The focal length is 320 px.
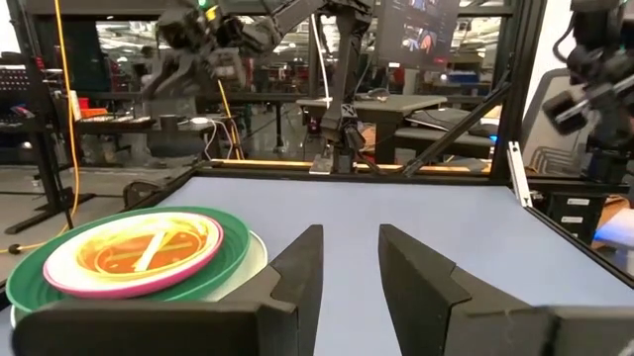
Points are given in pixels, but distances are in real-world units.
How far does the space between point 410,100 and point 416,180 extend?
2.155 feet

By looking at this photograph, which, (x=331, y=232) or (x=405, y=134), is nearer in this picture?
(x=331, y=232)

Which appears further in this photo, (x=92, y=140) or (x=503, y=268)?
(x=92, y=140)

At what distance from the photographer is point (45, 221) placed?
2.510m

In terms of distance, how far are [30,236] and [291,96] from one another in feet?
8.388

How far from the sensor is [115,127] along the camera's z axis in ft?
6.412

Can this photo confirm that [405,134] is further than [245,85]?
Yes

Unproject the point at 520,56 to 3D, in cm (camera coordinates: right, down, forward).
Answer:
(41.1, -25.5, 65.0)

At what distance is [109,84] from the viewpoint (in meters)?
3.317

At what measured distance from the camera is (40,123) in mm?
1904

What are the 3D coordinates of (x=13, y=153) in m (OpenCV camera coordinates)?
(-3.539, -0.317, 3.665)

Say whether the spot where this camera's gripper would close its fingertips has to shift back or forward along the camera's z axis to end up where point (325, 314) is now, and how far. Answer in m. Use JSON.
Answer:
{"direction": "forward", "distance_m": 0.235}

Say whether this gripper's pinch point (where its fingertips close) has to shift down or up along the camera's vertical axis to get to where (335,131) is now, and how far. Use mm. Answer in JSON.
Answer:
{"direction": "up", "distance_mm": 134}

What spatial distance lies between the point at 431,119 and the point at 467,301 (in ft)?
3.907

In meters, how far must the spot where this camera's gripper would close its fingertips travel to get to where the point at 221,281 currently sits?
0.283

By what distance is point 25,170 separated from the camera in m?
3.656

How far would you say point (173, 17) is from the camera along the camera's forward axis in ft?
1.443

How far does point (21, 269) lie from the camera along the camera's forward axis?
345mm

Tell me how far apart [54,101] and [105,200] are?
125.9 cm

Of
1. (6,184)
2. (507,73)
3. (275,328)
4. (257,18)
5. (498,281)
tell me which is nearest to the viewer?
(275,328)

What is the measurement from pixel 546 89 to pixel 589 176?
60.8 cm

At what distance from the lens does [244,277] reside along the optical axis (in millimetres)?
378

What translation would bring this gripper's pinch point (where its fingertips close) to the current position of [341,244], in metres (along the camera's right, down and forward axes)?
(0.022, 0.077, 0.374)

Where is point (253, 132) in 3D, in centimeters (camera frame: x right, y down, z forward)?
(-75.6, -55.6, 362.6)

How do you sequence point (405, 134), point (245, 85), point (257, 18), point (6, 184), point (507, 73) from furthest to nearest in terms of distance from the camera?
point (6, 184) > point (405, 134) > point (507, 73) > point (257, 18) > point (245, 85)

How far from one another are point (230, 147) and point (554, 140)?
203.8cm

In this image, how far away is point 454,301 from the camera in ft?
0.194
